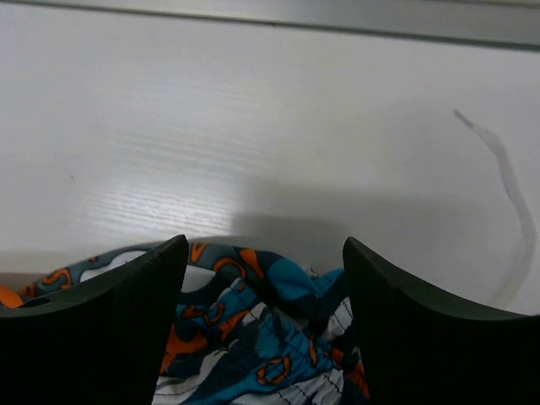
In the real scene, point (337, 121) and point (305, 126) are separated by 21 mm, point to point.
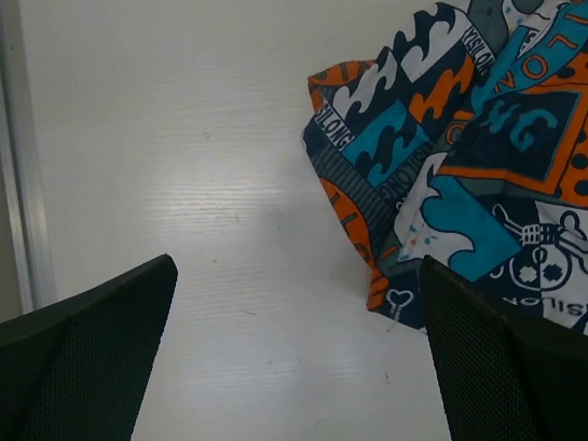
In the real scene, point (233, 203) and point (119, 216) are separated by 105 mm, point to point.
